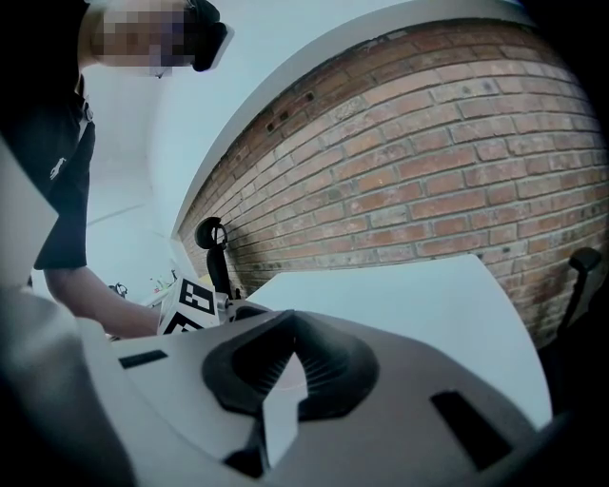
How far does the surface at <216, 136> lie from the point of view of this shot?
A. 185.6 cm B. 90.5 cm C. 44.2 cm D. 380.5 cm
C
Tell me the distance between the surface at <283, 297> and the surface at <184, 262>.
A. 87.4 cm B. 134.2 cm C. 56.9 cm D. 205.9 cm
D
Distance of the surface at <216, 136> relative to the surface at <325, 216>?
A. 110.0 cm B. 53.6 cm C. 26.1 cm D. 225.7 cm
B
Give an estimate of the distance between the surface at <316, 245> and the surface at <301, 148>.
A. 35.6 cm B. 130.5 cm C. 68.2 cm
A
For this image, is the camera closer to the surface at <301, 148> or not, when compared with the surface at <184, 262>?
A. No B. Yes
B
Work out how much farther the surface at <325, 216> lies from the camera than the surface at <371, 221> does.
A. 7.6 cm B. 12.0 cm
A
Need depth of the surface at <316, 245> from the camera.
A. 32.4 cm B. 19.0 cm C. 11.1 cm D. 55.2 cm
D
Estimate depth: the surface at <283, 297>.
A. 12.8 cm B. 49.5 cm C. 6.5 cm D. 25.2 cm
B
